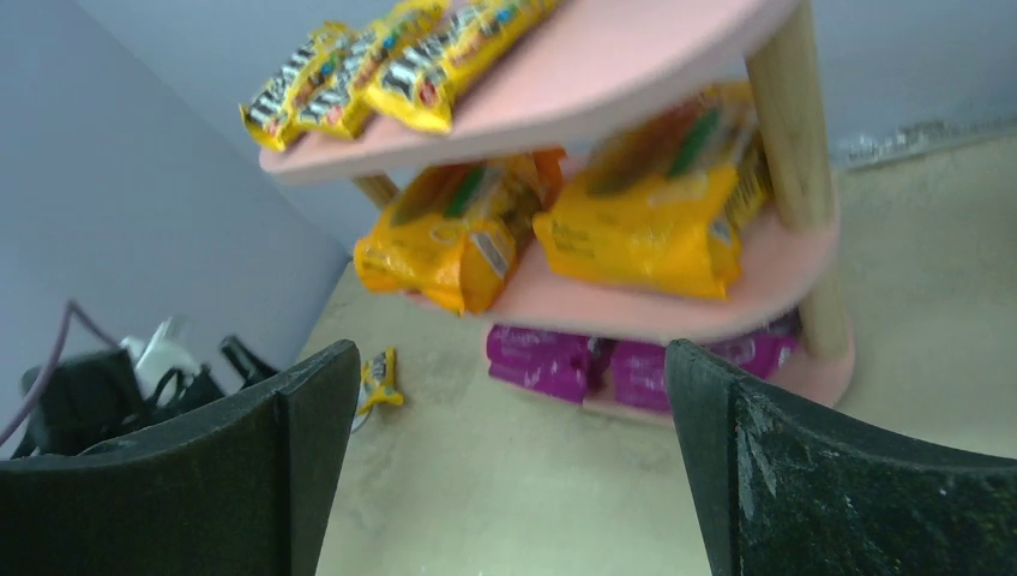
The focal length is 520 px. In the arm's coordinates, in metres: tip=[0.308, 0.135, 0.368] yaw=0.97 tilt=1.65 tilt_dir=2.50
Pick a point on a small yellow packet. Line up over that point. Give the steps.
Small yellow packet: pixel (308, 69)
Where the gripper would land: below the picture
Gap right in the picture ≈ -0.148 m
Gap up in the picture ≈ 0.284 m
Picture right, in the arm's axes = (cos(yaw), sin(yaw)) = (cos(0.97), sin(0.97)) = (0.565, 0.825)
Picture up, in the arm's axes = (-sin(yaw), cos(yaw)) = (-0.825, 0.565)
Move = gap right × picture right + gap up × picture up = -0.148 × (0.565, 0.825) + 0.284 × (-0.825, 0.565) = (-0.318, 0.038) m
New position = tip + move = (0.308, 0.135) + (-0.318, 0.038) = (-0.010, 0.173) m
Length of the move = √((-0.318)² + 0.038²) = 0.320 m
Lined up already (within 0.02 m)? 0.320 ≥ 0.02, so no
